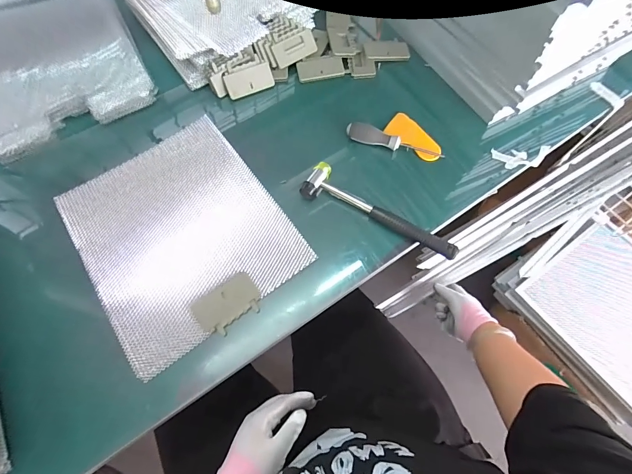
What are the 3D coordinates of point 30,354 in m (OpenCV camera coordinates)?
(-0.390, 0.161, 0.452)

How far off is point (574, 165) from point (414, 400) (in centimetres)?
59.9

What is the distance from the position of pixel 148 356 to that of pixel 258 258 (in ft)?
0.610

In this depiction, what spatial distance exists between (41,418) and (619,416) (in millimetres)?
966

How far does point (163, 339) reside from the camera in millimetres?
432

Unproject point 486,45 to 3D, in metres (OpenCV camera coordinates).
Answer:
(0.263, -0.295, 0.510)

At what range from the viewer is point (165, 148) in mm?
562

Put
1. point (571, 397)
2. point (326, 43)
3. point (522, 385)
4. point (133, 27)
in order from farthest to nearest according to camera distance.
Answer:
point (133, 27) → point (326, 43) → point (522, 385) → point (571, 397)

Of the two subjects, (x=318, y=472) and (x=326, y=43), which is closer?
(x=318, y=472)

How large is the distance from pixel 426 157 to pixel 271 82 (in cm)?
31.3

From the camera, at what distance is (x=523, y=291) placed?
2.245ft

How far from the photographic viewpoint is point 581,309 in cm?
67.0

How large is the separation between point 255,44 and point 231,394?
665 mm

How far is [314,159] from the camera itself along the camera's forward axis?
103.4cm

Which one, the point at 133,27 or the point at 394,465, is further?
the point at 133,27

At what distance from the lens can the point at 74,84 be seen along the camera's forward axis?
55.4 centimetres

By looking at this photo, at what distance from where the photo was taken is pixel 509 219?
683 mm

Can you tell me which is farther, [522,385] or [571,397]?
[522,385]

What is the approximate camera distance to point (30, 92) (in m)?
0.540

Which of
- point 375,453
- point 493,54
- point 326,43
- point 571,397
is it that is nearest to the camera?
point 375,453

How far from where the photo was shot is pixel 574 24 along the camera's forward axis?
1.474ft

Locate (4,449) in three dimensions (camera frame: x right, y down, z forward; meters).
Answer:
(-0.360, 0.245, 0.381)

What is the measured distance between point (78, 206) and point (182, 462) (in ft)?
1.525
